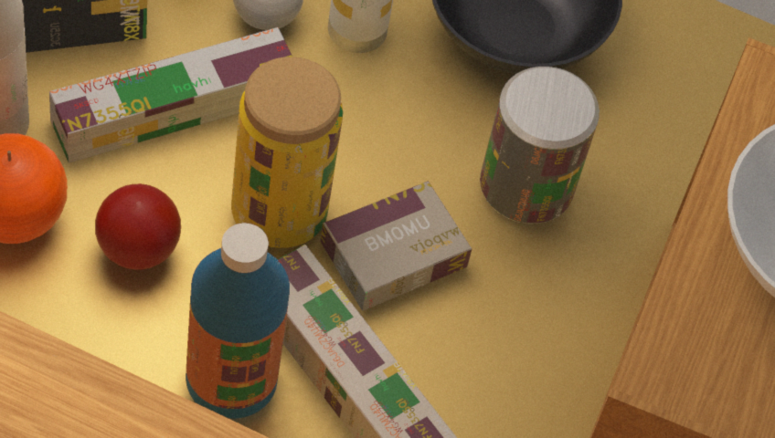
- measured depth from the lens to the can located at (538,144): 1.56 metres
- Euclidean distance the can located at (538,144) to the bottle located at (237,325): 0.28 metres
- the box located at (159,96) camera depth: 1.63 metres
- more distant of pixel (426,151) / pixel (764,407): pixel (426,151)
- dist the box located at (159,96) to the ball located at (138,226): 0.13 metres
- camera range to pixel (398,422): 1.50 metres
